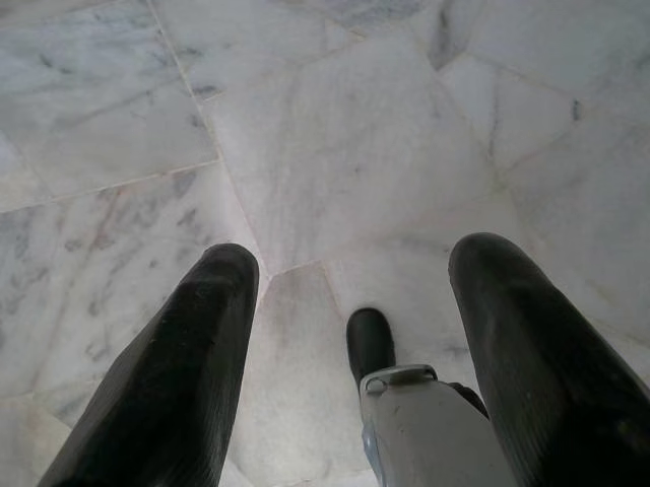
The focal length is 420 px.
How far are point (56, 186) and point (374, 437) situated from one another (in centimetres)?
68.9

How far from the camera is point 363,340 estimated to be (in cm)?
62.7

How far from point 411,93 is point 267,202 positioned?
29.5cm

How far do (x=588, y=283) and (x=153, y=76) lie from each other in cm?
78.5

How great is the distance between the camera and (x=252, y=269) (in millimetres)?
98

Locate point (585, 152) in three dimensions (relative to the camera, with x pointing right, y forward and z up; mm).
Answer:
(413, 651, 145)

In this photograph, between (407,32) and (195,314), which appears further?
(407,32)

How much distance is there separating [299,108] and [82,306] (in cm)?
48.7

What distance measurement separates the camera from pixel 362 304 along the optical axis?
656mm

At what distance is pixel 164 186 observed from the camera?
68.6 cm

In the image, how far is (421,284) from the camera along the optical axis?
2.143 ft

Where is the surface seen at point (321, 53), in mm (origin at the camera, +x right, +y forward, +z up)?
(-8, 683, 317)

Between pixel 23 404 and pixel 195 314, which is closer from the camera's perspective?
pixel 195 314

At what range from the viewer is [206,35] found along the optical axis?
0.69m

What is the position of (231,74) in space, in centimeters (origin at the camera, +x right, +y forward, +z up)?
(-15.9, 68.9, 28.4)

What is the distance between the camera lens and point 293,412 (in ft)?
2.13

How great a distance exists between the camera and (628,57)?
65.7 cm

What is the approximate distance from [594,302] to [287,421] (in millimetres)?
516

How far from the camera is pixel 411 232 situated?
2.164 feet

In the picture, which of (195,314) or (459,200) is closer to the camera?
(195,314)

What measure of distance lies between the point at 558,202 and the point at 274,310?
0.48 meters
